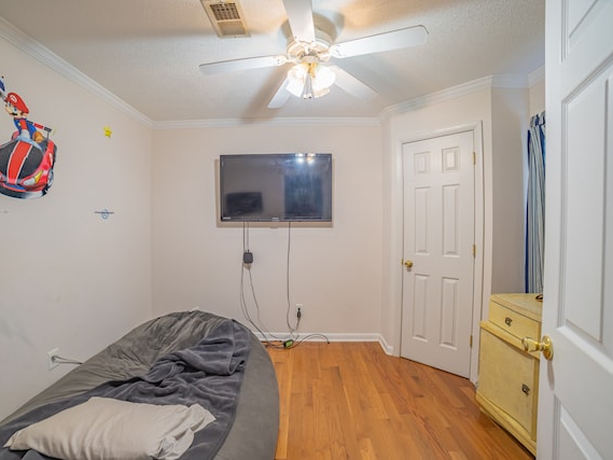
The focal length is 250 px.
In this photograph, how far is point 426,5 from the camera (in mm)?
1336

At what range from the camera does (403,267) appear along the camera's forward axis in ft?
8.17

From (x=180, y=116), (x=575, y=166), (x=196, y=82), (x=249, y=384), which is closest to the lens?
(x=575, y=166)

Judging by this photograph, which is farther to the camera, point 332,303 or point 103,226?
point 332,303

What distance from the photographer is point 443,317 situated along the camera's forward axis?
2292 mm

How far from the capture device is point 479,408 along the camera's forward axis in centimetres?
182

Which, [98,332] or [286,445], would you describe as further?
[98,332]

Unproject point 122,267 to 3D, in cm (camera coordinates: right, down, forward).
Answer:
(-179, 37, 233)

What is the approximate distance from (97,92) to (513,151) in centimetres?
338

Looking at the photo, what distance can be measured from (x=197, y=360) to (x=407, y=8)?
2312 millimetres

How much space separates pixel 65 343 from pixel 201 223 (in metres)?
1.49

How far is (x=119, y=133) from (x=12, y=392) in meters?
2.06

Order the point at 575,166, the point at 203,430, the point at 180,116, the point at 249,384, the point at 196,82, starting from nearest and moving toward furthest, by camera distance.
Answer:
1. the point at 575,166
2. the point at 203,430
3. the point at 249,384
4. the point at 196,82
5. the point at 180,116

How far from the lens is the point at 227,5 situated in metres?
1.26

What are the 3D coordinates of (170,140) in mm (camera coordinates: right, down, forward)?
(-1547, -1007, 2750)

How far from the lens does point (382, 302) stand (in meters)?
2.77

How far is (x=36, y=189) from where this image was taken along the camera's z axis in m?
1.52

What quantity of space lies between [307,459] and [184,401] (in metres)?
0.76

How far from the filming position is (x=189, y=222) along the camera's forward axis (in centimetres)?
277

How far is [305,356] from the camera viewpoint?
2485 millimetres

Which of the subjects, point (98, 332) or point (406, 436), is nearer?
point (406, 436)

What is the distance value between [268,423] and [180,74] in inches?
93.2

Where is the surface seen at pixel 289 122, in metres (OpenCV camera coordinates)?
(-0.20, -1.17, 2.71)
